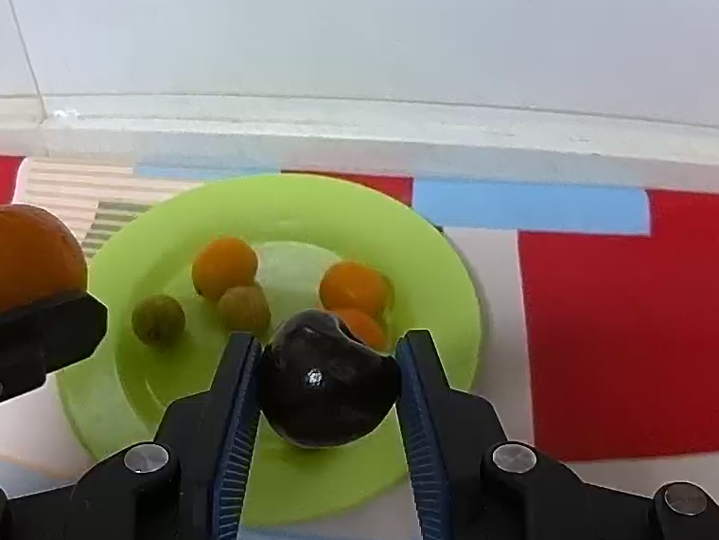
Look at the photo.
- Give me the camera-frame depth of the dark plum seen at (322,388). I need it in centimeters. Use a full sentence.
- The distance from the camera to the dark plum seen at (322,388) is 10.7cm.
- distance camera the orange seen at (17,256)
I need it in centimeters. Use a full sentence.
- From where the picture was taken, the orange seen at (17,256) is about 12.6cm away.
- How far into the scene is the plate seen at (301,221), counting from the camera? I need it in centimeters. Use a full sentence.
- The depth of the plate seen at (301,221) is 34.5cm.
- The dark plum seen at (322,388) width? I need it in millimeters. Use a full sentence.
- The breadth of the dark plum seen at (322,388) is about 27mm.
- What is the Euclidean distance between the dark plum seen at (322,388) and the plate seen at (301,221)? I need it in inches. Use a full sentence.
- distance from the dark plum seen at (322,388) to the plate seen at (301,221) is roughly 9.4in
